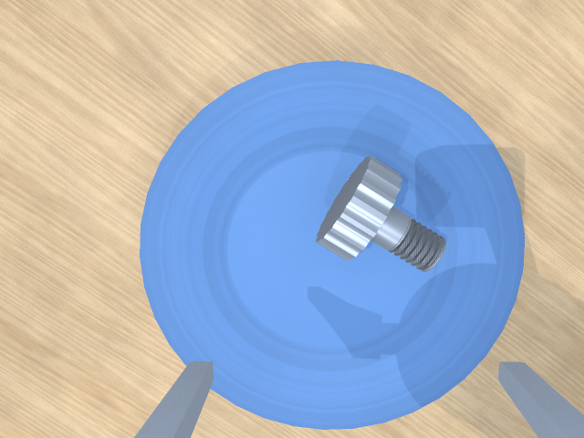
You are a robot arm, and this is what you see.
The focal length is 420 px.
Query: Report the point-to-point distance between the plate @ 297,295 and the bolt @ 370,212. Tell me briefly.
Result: The bolt @ 370,212 lies at a distance from the plate @ 297,295 of about 0.082 m.
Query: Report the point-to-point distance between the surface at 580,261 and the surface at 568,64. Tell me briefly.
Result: The surface at 568,64 lies at a distance from the surface at 580,261 of about 0.105 m.
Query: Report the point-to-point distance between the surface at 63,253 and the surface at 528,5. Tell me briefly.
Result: The surface at 528,5 lies at a distance from the surface at 63,253 of about 0.278 m.
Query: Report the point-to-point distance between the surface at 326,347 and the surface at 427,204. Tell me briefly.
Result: The surface at 427,204 lies at a distance from the surface at 326,347 of about 0.099 m.
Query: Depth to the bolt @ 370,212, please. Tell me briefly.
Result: From where the picture was taken, the bolt @ 370,212 is about 0.174 m away.
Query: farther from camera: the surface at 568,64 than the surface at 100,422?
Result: No.
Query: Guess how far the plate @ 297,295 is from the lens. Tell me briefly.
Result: The plate @ 297,295 appears at a camera distance of 0.236 m.
